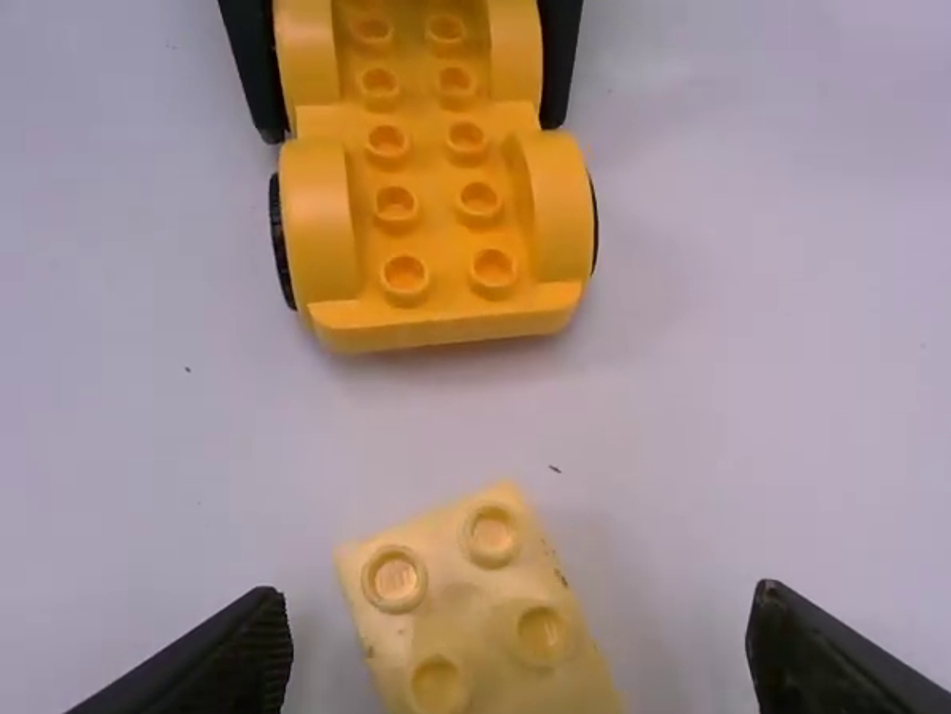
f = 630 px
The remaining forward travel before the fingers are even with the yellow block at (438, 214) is 2.1in.
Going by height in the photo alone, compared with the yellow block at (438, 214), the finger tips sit lower.
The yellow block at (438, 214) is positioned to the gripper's left.
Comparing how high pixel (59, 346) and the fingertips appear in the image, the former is higher.
